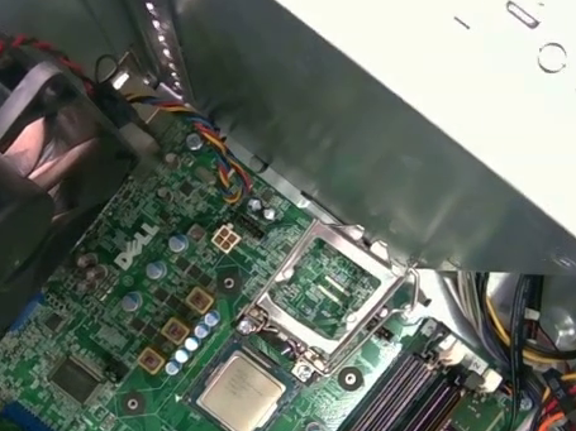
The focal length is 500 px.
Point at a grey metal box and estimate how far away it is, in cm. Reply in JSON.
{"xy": [406, 104], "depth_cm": 10.3}
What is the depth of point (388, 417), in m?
0.24
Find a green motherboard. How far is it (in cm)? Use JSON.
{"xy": [109, 330], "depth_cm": 24.3}
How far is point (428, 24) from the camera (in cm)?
10.2
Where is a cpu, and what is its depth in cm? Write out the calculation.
Location: (244, 394)
Endpoints: (219, 422), (266, 366)
Apparent span = √((266 - 219)² + (422 - 366)²) = 73 px
Actual span ≈ 3.5 cm
Depth = focal length × actual span / apparent span = 500 × 3.5 / 73 = 24.0 cm
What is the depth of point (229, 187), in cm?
24.2
